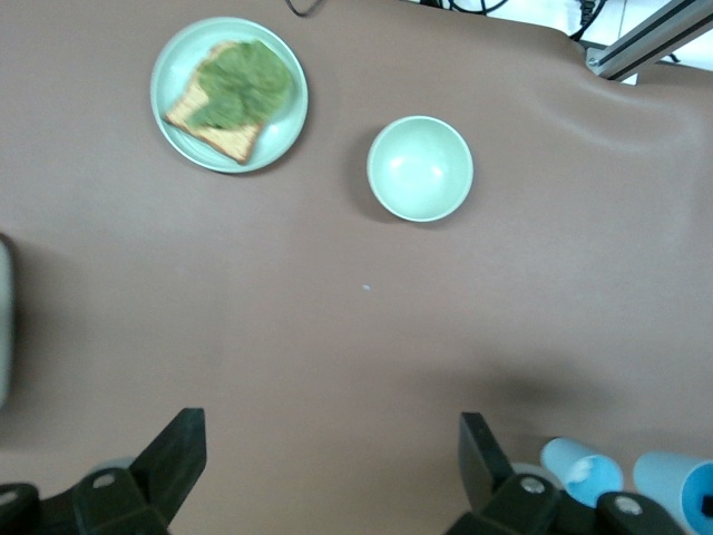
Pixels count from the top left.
The real-world width of the leaf is close to 4.5 in.
The estimated width of the green bowl is 5.5 in.
The depth of the leaf is 21.8 in.
